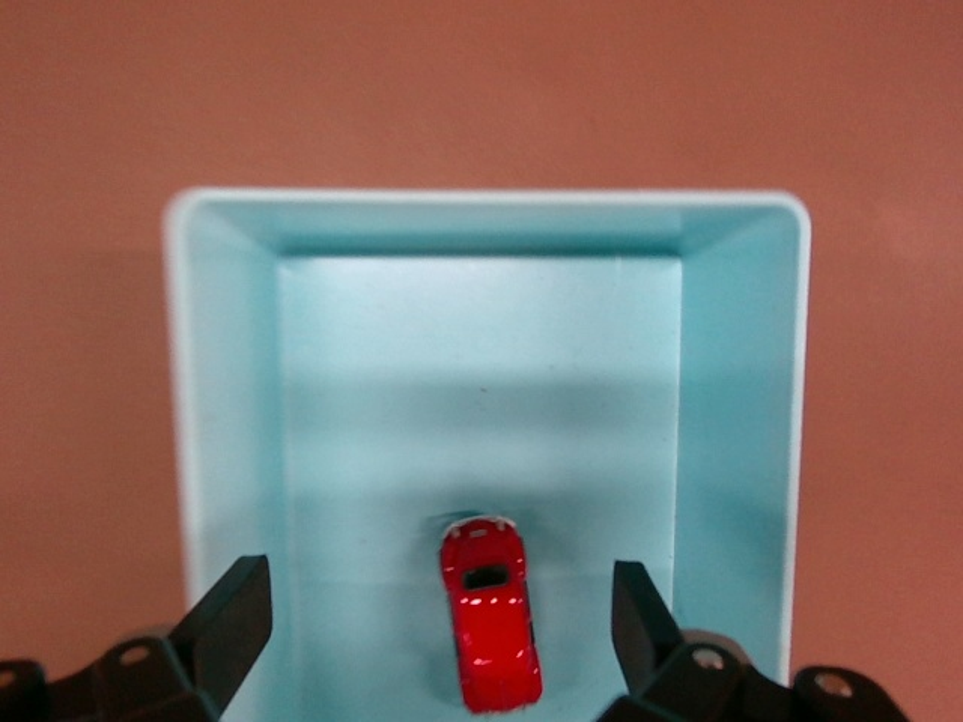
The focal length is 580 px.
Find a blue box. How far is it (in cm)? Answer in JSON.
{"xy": [574, 364], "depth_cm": 33.0}
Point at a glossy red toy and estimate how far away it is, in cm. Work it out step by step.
Pixel: (483, 549)
Opposite edges: (452, 620), (528, 607)
Span in the image = sqrt((528 - 452)^2 + (620 - 607)^2) = 77 px
True span: about 3.8 cm
Distance from the camera = focal length * true span / span in the image = 580 * 3.8 / 77 = 28.6 cm
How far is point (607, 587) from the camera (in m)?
0.35
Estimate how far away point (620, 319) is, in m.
0.33
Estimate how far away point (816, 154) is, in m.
0.33
